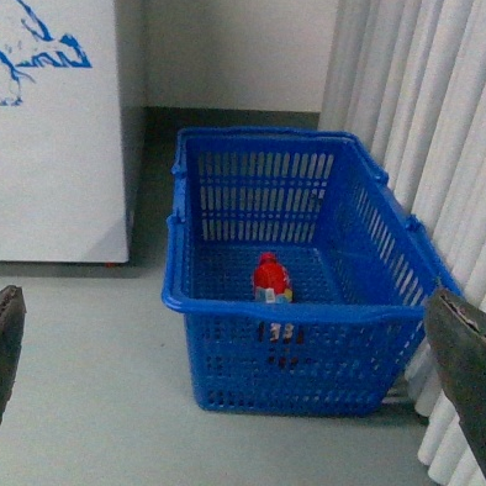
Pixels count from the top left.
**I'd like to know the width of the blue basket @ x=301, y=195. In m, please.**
0.337 m

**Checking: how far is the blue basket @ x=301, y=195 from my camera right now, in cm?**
94.8 cm

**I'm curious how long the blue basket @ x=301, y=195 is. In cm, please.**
47.4 cm

